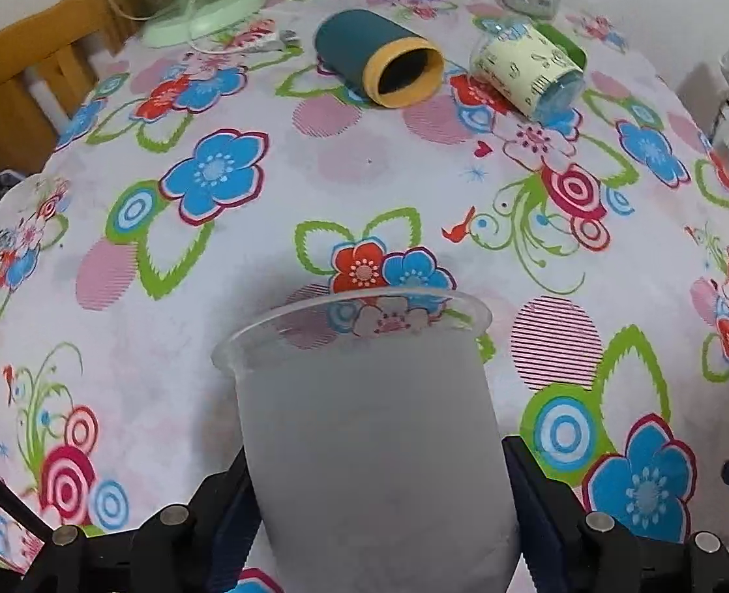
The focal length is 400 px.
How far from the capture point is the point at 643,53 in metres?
0.522

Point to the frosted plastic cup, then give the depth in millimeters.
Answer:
(372, 465), 70 millimeters

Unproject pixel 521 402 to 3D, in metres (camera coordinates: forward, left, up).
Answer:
(0.190, -0.081, -0.054)

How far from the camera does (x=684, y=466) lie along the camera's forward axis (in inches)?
6.48

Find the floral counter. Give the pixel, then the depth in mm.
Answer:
[263, 243], 240 mm

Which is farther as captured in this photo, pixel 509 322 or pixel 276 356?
pixel 509 322

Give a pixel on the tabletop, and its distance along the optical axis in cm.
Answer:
[393, 184], 25.6 cm

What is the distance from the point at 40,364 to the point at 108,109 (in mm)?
282

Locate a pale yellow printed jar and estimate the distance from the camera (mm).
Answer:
[529,71], 246 mm

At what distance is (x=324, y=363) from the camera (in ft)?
0.262

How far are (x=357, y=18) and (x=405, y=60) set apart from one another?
0.057 meters

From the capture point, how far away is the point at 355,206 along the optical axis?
0.249m

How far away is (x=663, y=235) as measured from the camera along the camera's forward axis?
0.778 ft

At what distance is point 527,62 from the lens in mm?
246

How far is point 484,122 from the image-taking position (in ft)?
0.938

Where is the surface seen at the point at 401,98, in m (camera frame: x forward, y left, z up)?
(0.296, -0.028, 0.160)

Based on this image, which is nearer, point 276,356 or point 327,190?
point 276,356

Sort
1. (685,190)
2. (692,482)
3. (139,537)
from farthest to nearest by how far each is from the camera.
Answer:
(685,190) → (692,482) → (139,537)

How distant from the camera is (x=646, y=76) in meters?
0.352

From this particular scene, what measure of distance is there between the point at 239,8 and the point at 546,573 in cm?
58.0

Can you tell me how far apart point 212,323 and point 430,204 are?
0.493 ft
